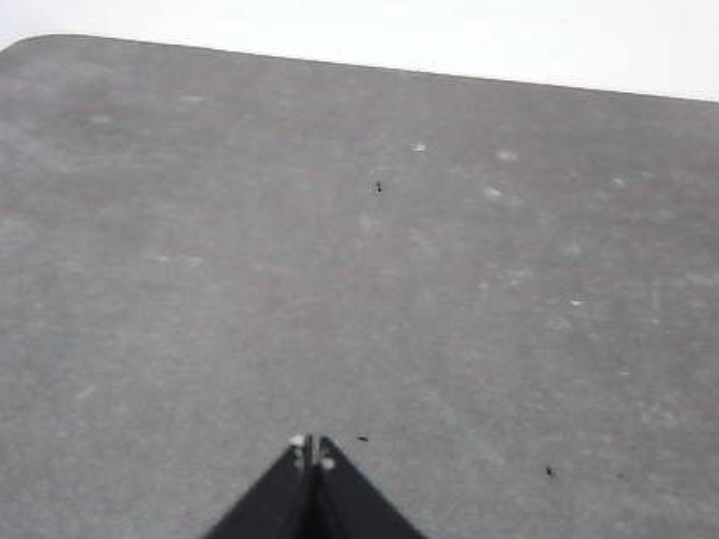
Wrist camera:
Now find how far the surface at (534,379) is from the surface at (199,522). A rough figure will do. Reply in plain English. About 17 centimetres.
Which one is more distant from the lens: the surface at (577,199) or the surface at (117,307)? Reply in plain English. Farther: the surface at (577,199)
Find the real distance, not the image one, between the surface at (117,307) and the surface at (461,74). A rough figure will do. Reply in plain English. It's about 49 centimetres.
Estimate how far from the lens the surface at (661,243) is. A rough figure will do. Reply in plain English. I'd say 49 centimetres.
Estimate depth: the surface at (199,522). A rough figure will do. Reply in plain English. Approximately 26 centimetres.
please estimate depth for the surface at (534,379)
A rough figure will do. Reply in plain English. It's roughly 35 centimetres from the lens.
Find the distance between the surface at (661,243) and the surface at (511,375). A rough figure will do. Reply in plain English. It's about 19 centimetres.
